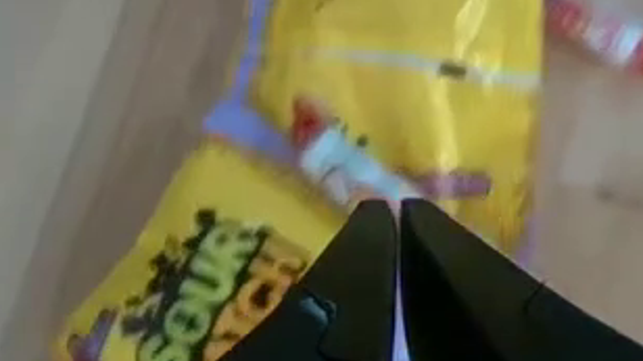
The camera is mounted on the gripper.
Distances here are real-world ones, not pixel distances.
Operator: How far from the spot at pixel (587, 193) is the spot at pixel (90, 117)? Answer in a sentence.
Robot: My estimate is 0.126 metres.
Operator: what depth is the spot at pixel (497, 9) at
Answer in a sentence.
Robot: It's 0.161 metres away.
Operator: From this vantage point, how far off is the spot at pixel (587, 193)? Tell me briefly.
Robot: Looks like 0.171 metres.
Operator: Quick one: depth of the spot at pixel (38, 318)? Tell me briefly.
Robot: Maybe 0.162 metres.
